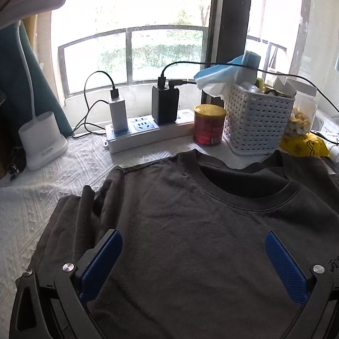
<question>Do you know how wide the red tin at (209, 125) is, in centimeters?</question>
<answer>5.0</answer>
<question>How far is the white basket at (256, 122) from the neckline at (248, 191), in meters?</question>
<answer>0.111</answer>
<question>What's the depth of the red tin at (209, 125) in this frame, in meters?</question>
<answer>0.266</answer>
